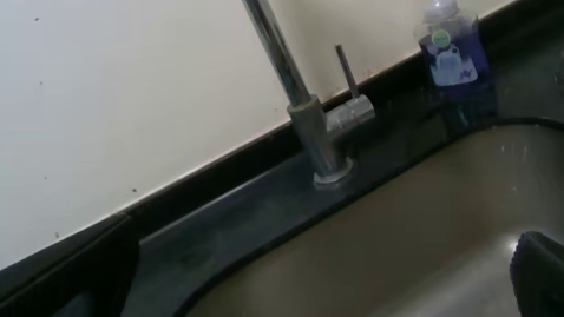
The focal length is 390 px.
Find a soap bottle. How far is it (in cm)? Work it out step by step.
Pixel: (446, 34)
Edges: (418, 42), (476, 27)
Apparent size = √((476 - 418)² + (42 - 27)²) = 60 px
Physical size ≈ 6.9 cm
Distance from the camera = focal length × physical size / apparent size = 390 × 6.9 / 60 = 44.9 cm
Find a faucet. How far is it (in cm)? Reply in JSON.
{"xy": [320, 127], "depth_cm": 40.4}
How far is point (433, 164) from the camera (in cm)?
39.7
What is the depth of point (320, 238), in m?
0.372
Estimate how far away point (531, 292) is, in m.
0.088
